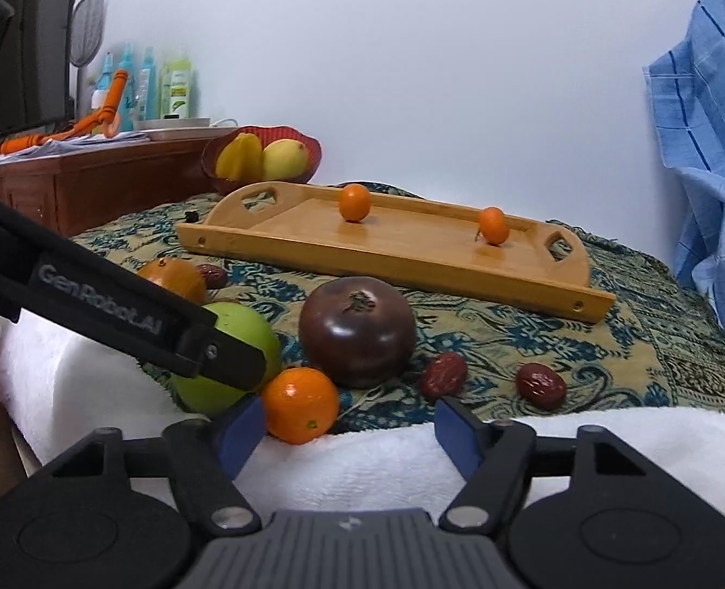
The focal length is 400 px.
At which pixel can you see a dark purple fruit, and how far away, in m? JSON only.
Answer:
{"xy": [357, 333], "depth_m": 0.205}

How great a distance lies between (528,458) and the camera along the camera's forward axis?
0.263 feet

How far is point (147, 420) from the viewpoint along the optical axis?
6.97 inches

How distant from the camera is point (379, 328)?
207 mm

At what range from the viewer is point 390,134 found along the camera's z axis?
82.0 cm

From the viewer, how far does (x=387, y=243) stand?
0.395 metres

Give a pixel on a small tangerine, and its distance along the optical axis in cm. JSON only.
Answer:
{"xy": [301, 405], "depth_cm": 16.9}

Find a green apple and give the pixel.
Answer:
(243, 333)

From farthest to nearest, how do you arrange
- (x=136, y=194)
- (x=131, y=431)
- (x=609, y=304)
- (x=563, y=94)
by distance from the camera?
(x=563, y=94), (x=136, y=194), (x=609, y=304), (x=131, y=431)

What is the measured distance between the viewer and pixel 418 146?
811 mm

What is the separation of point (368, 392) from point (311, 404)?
5.1cm

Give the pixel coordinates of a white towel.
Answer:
[627, 442]

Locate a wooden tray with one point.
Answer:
[411, 252]

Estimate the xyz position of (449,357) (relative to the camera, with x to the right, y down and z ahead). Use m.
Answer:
(0.048, 0.035, 0.218)

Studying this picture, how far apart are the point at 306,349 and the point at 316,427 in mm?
53

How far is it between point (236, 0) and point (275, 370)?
1.033 m

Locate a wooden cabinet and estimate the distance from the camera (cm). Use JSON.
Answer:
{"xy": [86, 187], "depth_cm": 49.8}

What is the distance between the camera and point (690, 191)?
0.596m

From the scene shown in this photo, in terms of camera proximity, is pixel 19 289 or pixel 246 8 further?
pixel 246 8

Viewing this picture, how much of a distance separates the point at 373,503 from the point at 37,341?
243 millimetres

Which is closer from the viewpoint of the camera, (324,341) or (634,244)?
(324,341)

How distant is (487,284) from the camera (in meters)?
0.298

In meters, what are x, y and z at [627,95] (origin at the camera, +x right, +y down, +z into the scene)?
(0.545, -0.412, 0.623)
